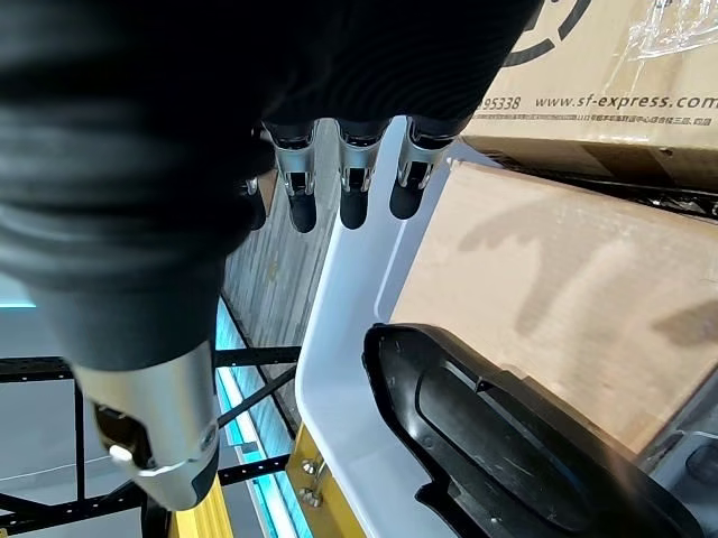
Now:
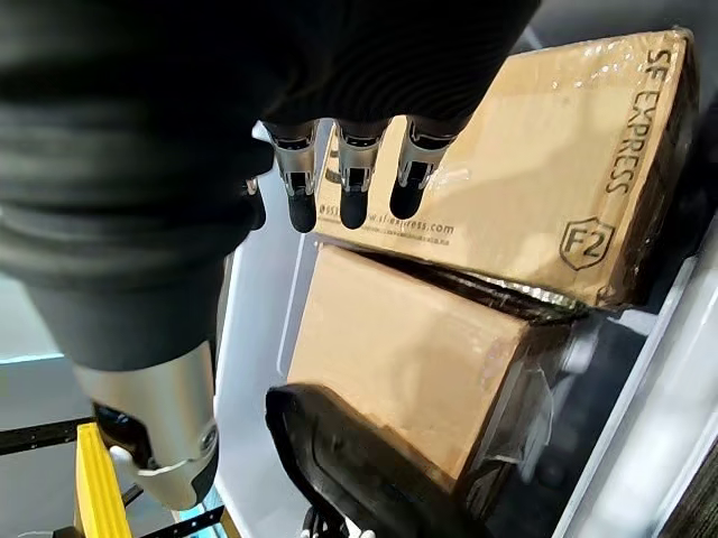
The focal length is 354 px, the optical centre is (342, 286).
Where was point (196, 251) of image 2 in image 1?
on the gripper
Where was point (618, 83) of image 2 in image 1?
out of view
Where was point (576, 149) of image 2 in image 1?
out of view
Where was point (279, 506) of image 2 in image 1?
[372, 456]
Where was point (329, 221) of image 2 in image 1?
[485, 119]
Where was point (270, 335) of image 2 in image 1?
[373, 273]
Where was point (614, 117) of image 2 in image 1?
out of view
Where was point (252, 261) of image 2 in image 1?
hidden
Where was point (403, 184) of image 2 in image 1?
on the gripper
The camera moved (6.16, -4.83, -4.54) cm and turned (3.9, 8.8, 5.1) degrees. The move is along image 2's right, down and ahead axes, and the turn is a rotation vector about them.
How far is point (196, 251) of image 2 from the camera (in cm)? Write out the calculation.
In image 1: it moves with the camera, so can't triangulate
Estimated depth ~ 5.6 cm
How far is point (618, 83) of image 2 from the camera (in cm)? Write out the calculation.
In image 1: out of view, so can't triangulate
Estimated depth ~ 18.1 cm
